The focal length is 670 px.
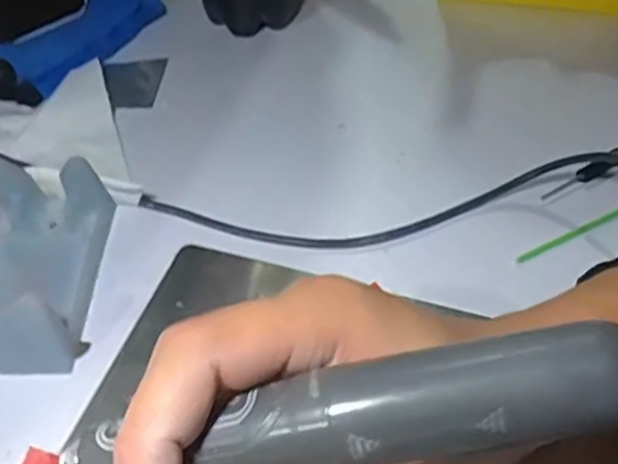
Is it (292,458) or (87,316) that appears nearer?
(292,458)

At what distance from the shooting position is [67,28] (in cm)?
47.4

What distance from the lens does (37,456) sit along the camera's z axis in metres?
0.275

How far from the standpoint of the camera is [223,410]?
0.174 meters

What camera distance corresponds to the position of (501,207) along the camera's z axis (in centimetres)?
37.2

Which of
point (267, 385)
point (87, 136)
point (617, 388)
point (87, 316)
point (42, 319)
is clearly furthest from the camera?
point (87, 136)

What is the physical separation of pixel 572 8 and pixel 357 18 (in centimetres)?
16.4

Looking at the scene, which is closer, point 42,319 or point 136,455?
point 136,455

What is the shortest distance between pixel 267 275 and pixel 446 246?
0.310 ft

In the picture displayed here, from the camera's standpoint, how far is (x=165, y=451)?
0.160 meters

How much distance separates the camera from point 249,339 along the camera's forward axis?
172 millimetres

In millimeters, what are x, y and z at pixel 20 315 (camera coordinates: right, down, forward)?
(-124, 36, 285)

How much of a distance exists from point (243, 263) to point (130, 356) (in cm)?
7.6

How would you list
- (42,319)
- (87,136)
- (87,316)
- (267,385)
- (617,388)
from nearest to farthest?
(617,388), (267,385), (42,319), (87,316), (87,136)

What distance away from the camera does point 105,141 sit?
408 mm

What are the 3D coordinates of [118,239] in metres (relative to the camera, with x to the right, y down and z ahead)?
(-0.102, 0.004, 0.357)

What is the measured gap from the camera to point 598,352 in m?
0.162

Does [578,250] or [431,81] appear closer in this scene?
[578,250]

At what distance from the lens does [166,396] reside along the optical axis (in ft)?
0.530

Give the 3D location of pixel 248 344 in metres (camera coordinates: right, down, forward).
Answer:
(-0.016, 0.029, 0.171)

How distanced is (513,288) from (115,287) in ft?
0.657

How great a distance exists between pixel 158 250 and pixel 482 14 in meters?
0.328

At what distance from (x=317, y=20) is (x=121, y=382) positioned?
32.3 cm
